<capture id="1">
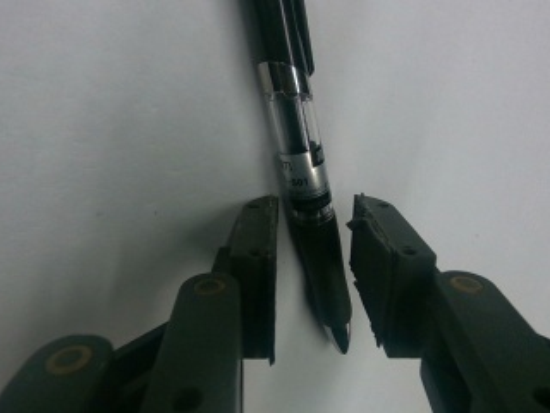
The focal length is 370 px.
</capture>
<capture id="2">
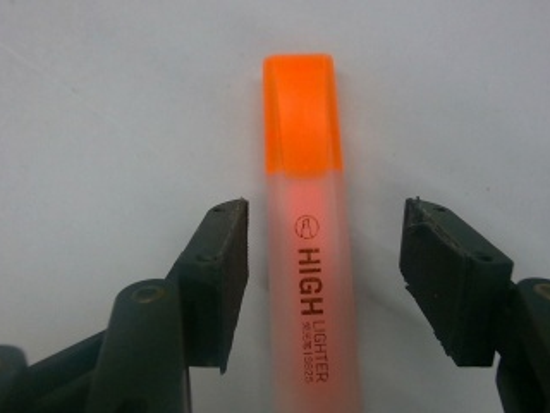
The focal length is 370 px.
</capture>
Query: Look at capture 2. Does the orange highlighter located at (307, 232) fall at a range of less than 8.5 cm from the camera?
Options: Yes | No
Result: No
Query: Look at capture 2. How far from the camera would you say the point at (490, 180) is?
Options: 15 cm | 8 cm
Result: 15 cm
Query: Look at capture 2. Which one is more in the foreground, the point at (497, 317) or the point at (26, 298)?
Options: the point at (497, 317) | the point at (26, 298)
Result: the point at (497, 317)
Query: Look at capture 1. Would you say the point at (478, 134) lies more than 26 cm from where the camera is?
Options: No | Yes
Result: No
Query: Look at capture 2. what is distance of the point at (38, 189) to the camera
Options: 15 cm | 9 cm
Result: 15 cm
